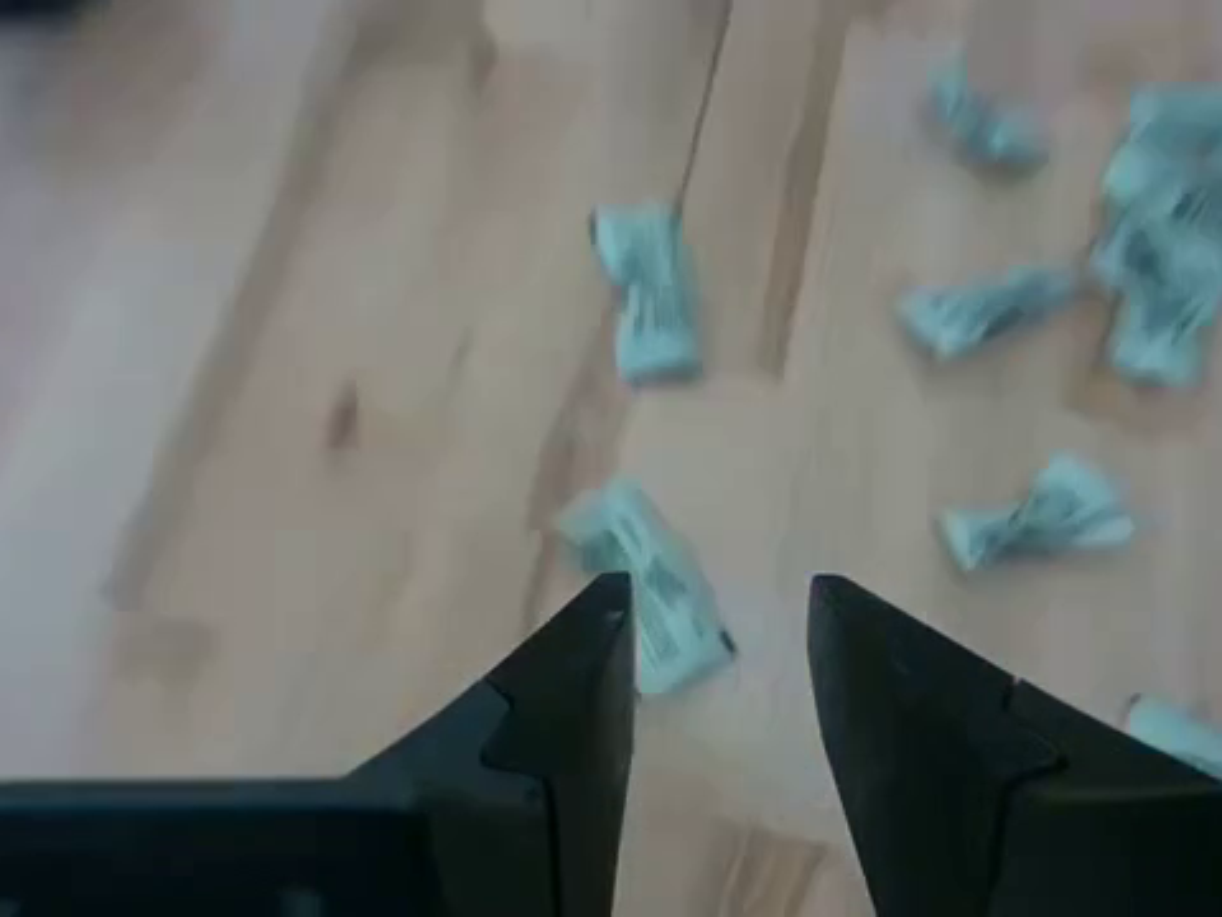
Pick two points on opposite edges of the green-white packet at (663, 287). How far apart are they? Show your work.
Real size ~ 2.4 cm
Opposite edges: (622, 296), (694, 281)
Size in the image = sqrt((694 - 622)**2 + (296 - 281)**2) = 74 px
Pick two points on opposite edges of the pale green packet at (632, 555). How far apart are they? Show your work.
Real size ~ 6.0 cm
Opposite edges: (599, 489), (694, 678)
Size in the image = sqrt((694 - 599)**2 + (678 - 489)**2) = 212 px
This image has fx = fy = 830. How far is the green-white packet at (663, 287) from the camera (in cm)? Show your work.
Distance = focal length * real size / size in the image = 830 * 2.4 / 74 = 26.9 cm
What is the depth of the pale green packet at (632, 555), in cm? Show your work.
Distance = focal length * real size / size in the image = 830 * 6.0 / 212 = 23.5 cm
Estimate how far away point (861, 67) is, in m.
0.301
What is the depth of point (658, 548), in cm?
23.6
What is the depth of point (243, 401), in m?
0.248
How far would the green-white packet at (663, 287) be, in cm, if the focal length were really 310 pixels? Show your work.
Distance = focal length * real size / size in the image = 310 * 2.4 / 74 = 10.1 cm
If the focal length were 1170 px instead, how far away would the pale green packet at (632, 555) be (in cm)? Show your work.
Distance = focal length * real size / size in the image = 1170 * 6.0 / 212 = 33.1 cm
